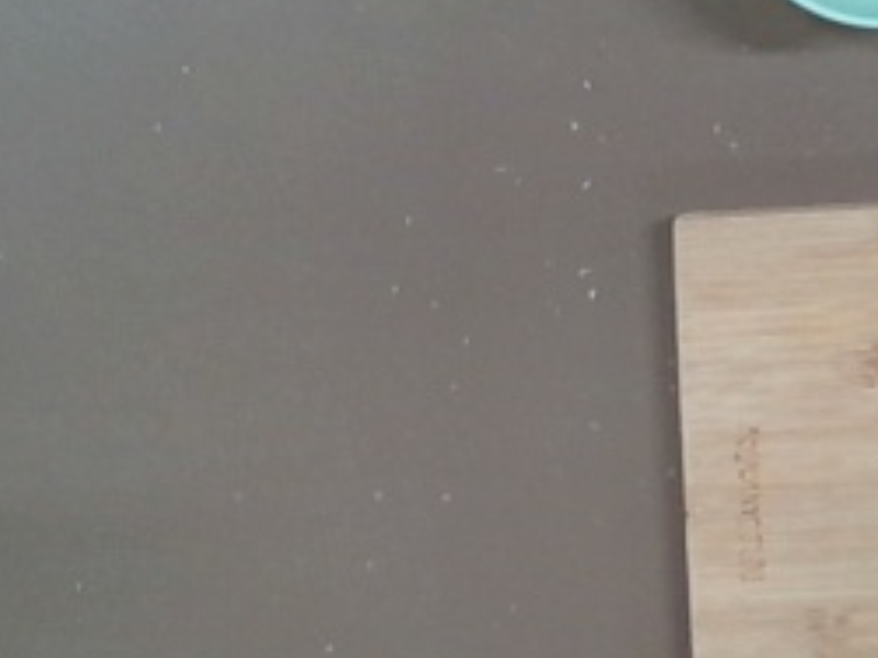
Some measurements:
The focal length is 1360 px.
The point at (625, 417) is 0 centimeters above the work surface.
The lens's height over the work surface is 55 centimeters.
